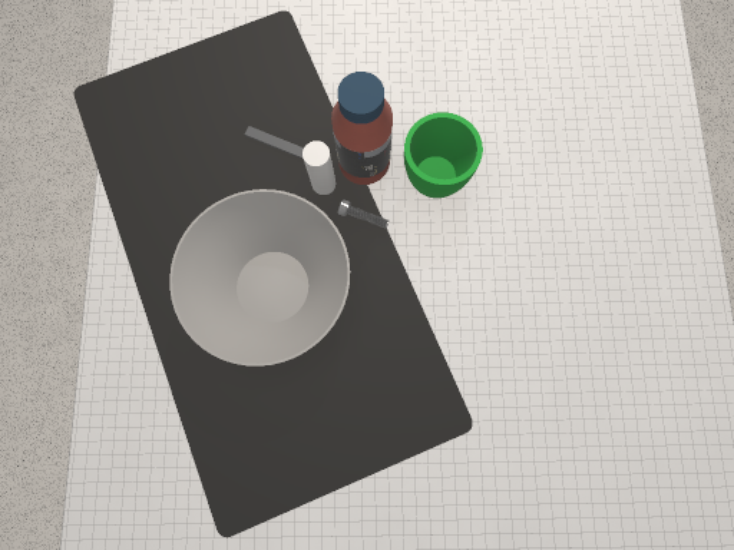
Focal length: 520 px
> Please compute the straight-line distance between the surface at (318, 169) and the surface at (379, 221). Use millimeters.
about 65 mm
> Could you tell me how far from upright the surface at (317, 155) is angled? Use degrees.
about 89°
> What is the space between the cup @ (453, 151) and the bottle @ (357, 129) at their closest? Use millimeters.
about 10 mm
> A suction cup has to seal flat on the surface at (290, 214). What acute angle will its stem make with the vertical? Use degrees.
about 55°
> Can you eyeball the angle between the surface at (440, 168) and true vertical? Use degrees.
about 90°
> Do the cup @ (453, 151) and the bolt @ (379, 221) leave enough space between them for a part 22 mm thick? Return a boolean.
true
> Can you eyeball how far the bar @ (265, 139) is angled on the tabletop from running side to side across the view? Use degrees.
about 24°
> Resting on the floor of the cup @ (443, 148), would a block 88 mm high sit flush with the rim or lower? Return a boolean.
false
